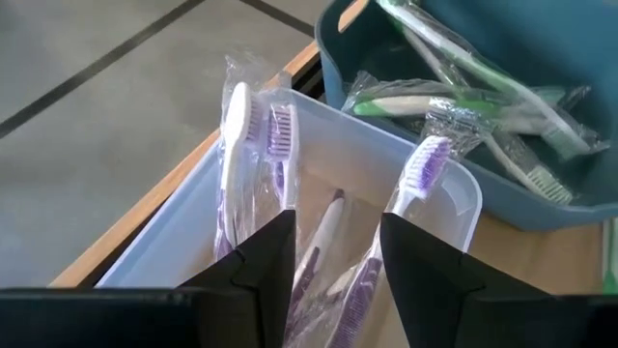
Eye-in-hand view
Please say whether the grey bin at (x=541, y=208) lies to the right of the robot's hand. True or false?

true

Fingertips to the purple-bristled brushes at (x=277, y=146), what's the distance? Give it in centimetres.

6.6 centimetres

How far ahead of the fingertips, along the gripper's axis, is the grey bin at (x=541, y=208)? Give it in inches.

2.3 inches

